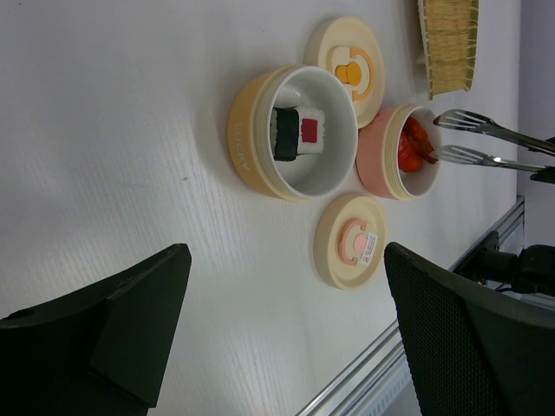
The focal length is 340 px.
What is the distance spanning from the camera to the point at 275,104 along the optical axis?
30.1 cm

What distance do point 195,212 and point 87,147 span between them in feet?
0.300

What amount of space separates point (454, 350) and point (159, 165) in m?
0.225

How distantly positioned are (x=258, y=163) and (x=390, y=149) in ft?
0.559

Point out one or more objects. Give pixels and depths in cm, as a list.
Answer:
- orange handle (347, 65): 35.2 cm

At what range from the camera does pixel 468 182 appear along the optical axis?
25.02 inches

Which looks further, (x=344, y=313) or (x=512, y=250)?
(x=512, y=250)

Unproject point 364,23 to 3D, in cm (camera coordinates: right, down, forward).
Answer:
(8.9, -19.8, 36.1)

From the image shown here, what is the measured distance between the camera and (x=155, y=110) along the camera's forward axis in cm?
24.6

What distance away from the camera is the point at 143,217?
25.0 centimetres

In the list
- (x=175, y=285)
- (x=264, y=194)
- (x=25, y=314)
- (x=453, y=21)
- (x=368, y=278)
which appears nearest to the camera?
(x=25, y=314)

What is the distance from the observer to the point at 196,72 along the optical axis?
0.263 meters

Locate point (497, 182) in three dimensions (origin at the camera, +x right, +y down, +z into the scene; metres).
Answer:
(0.474, -0.058, 0.739)

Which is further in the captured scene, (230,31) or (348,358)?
(348,358)

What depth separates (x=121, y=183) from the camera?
0.777 ft

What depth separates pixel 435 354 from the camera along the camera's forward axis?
9.9cm

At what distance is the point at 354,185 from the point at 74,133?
0.967 feet

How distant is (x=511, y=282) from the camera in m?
0.629
